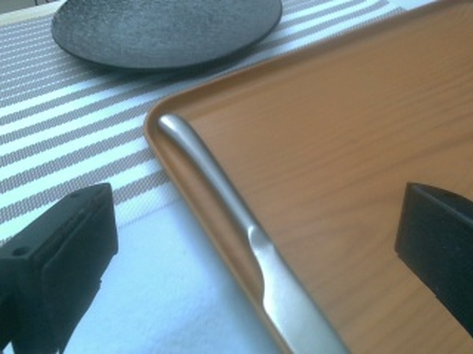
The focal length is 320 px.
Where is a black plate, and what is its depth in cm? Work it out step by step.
Pixel: (136, 34)
Edges: (53, 35), (265, 35)
Apparent span = 265 - 53 = 212 px
Physical span ≈ 17.8 cm
Distance = focal length * physical span / apparent span = 320 * 17.8 / 212 = 26.9 cm
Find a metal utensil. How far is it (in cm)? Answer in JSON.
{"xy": [309, 335], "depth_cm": 13.3}
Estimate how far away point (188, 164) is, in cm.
19.7
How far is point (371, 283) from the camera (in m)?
0.149
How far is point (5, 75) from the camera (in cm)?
26.8
